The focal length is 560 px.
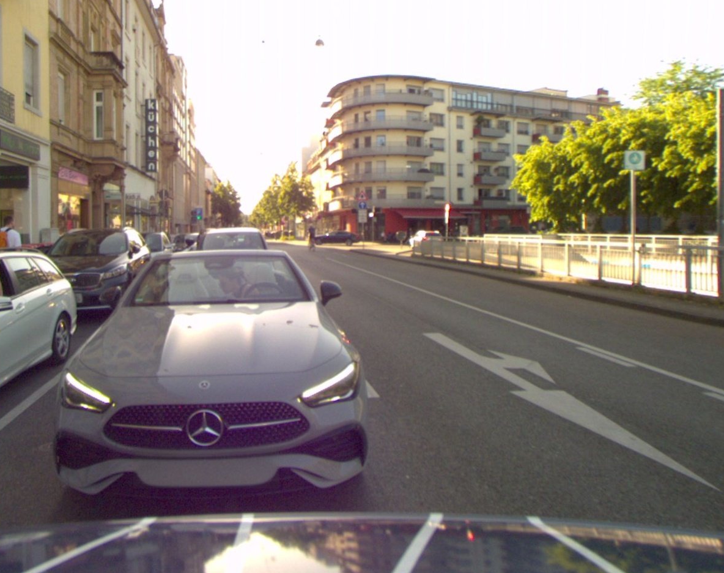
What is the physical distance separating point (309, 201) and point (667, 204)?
54.3m

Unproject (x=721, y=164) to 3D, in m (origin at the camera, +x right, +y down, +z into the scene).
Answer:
(6.40, -2.32, 11.69)

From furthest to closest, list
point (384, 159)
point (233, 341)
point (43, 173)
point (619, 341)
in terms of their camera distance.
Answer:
point (384, 159) → point (43, 173) → point (619, 341) → point (233, 341)

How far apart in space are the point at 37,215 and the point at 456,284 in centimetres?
1318

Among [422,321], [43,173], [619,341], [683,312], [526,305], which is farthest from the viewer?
[43,173]

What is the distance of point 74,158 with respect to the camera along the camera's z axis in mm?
19133

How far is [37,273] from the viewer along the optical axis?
604 centimetres

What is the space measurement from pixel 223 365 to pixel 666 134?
30658 millimetres

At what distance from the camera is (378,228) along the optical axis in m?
63.3

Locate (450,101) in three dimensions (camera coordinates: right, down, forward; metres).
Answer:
(9.50, -21.35, 65.71)

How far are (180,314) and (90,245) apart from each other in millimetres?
6219

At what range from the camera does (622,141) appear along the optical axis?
30753 mm

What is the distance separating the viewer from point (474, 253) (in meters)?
22.4

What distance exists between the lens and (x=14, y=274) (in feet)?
17.7

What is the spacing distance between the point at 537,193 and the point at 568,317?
26.3 metres

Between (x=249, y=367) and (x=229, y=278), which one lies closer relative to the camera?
(x=249, y=367)

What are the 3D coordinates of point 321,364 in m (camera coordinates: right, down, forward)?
(-0.28, 0.47, 3.50)

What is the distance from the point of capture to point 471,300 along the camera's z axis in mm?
13495

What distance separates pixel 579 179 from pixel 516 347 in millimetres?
26745

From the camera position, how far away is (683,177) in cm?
2862

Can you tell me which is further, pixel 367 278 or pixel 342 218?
pixel 342 218

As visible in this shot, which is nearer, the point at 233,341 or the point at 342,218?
the point at 233,341

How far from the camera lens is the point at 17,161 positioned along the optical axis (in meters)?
14.4
